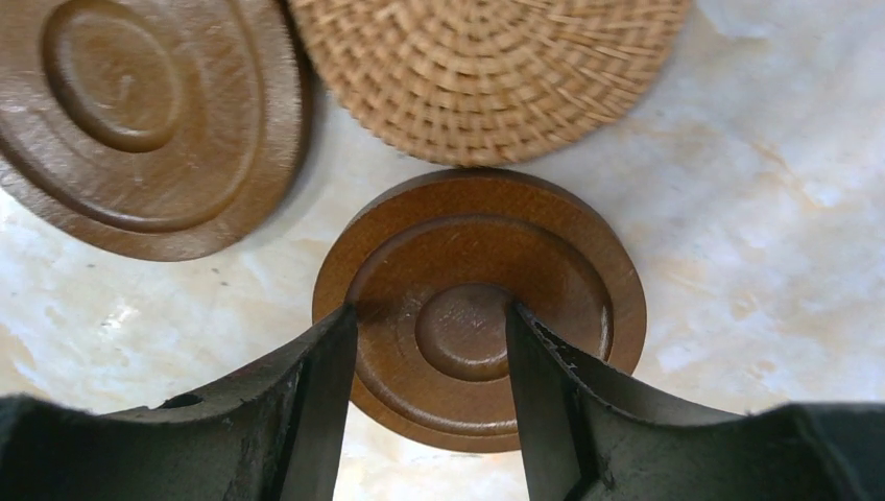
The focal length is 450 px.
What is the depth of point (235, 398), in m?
0.07
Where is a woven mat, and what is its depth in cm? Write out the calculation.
Position in the image: (491, 73)
Endpoints: (326, 82), (652, 82)
Size in pixels = 652 − 326 = 326 px
Actual size ≈ 8.6 cm
Distance = focal length × actual size / size in pixels = 450 × 8.6 / 326 = 11.9 cm
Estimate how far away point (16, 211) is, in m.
0.16
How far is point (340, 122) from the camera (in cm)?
13.3
